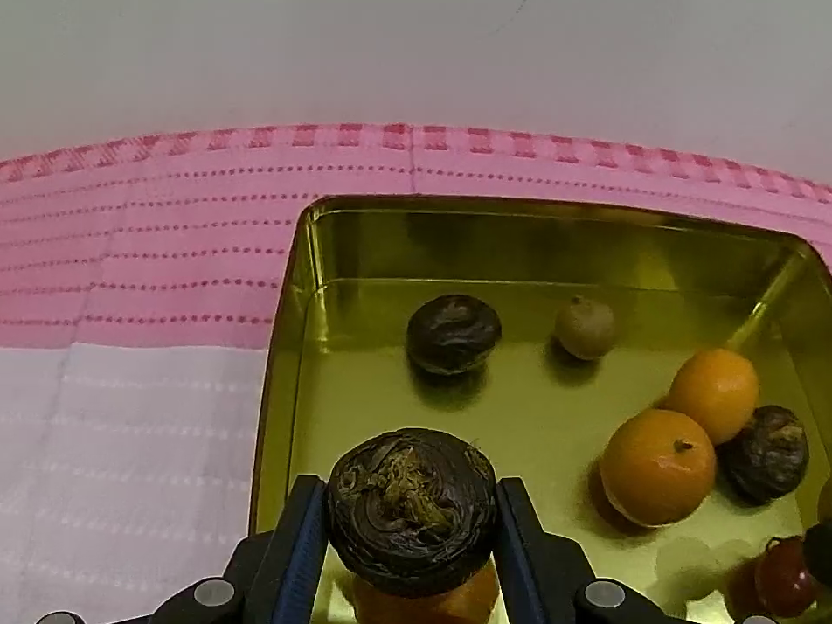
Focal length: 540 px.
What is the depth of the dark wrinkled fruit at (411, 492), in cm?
11.6
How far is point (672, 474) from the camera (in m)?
0.154
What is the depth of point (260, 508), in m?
0.128
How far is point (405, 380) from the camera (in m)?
0.207
